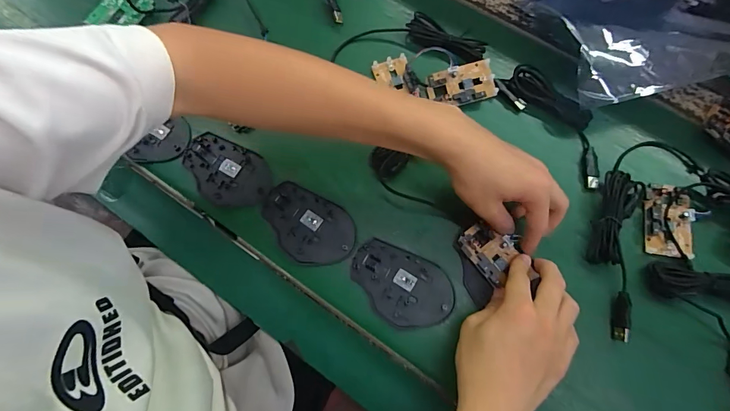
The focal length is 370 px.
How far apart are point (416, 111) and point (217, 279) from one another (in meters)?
0.264

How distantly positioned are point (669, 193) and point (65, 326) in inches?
21.61

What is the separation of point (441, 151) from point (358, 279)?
161 millimetres

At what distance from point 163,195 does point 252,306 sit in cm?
16.9

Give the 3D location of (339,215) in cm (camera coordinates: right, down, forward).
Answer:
(-2.8, 1.1, 40.8)

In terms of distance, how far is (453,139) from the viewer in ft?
1.024

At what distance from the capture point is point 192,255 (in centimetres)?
39.8

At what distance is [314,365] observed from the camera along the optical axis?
1.202ft

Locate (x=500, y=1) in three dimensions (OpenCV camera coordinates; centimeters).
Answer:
(17.6, -26.5, 48.6)

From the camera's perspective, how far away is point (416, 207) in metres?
0.412

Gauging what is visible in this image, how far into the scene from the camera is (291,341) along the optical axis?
37.2 cm

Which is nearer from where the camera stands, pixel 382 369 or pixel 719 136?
pixel 382 369

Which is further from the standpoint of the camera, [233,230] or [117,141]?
[233,230]

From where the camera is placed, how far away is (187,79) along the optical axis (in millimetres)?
283

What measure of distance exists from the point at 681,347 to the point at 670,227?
12.2cm

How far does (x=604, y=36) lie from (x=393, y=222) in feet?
1.013

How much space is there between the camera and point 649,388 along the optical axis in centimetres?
35.8

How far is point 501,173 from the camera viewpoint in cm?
32.0

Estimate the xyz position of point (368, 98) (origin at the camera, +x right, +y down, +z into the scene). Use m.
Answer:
(0.003, -0.089, 0.310)

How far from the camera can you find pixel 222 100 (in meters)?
0.298

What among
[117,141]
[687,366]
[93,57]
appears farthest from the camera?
[687,366]

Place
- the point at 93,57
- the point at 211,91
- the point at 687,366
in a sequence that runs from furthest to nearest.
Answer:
1. the point at 687,366
2. the point at 211,91
3. the point at 93,57
